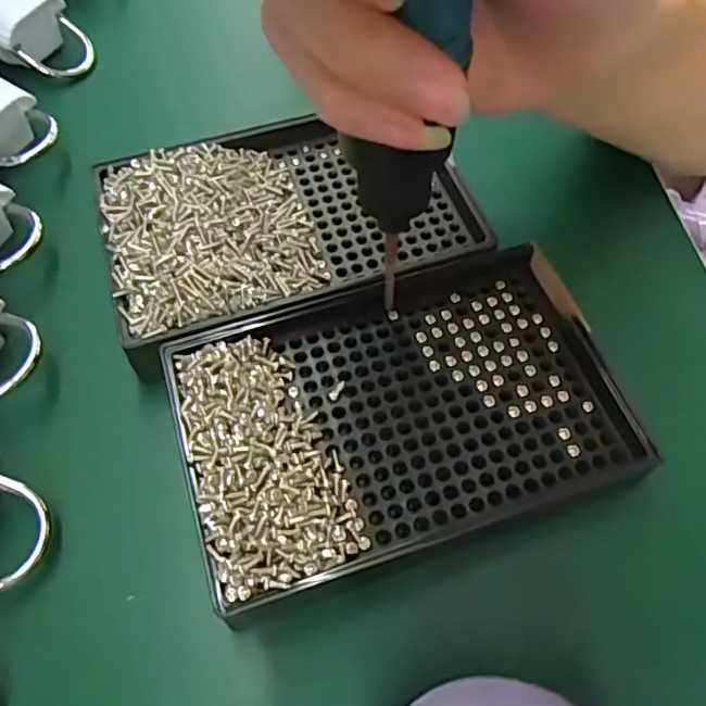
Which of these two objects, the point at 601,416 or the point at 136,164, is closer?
the point at 601,416

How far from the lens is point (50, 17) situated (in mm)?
294

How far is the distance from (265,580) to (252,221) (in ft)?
0.419

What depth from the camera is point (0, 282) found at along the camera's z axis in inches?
8.88

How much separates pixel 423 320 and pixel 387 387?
2.9cm

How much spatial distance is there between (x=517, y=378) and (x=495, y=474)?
0.114 feet

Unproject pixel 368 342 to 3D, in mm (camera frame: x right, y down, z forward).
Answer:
(5, -4, 213)

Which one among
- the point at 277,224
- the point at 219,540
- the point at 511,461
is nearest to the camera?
the point at 219,540

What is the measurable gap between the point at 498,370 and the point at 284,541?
0.090 meters

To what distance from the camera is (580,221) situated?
27.8 cm

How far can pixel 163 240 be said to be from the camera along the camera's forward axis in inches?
8.52

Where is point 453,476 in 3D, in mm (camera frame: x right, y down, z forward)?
(31, 38, 189)

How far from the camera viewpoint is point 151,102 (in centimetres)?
77.3

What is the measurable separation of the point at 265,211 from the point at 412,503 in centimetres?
12.2

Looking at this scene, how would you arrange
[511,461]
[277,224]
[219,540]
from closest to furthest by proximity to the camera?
[219,540] → [511,461] → [277,224]

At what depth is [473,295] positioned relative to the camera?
0.223 m

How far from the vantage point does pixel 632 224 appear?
0.282m

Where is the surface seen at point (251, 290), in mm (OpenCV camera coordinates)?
(-35, -21, 212)

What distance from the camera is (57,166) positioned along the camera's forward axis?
27.1cm

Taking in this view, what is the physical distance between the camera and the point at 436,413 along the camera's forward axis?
0.200 m

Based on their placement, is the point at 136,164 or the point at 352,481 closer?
the point at 352,481

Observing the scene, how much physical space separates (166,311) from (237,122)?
0.723m

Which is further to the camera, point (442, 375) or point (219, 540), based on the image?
point (442, 375)
